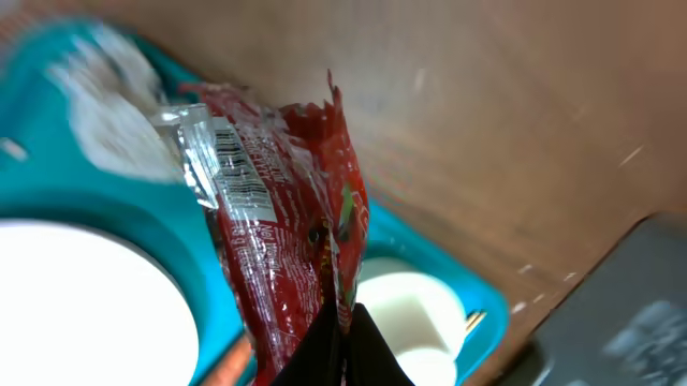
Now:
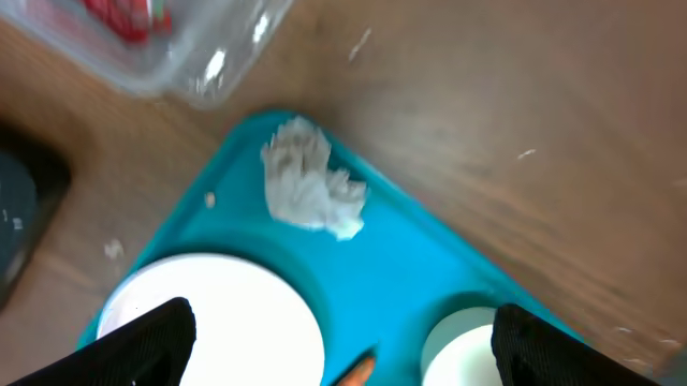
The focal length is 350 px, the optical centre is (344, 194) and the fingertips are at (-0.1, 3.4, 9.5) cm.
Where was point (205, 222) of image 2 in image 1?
[17, 181]
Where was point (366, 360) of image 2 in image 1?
[237, 346]
